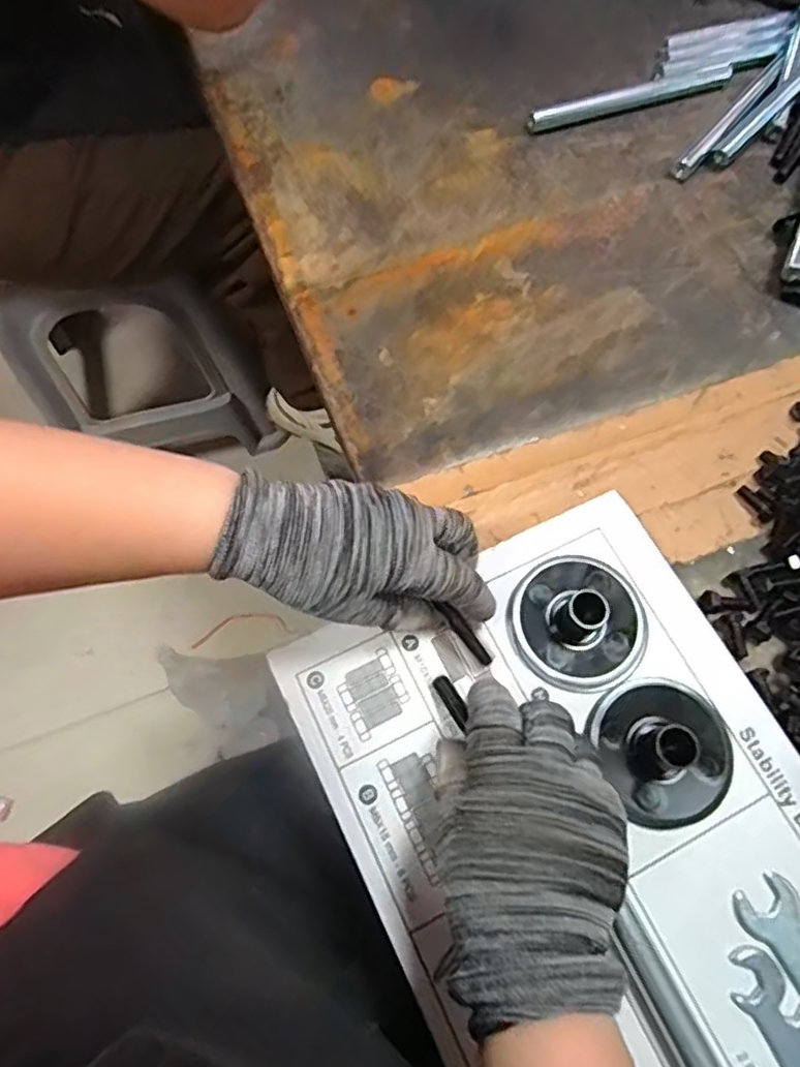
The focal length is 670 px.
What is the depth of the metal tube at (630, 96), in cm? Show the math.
Endpoints: (526, 124), (733, 71)
Real size ≈ 17.3 cm
Apparent size = √((733 − 526)² + (124 − 71)²) = 214 px
Distance = focal length × real size ÷ apparent size = 670 × 17.3 ÷ 214 = 54.2 cm
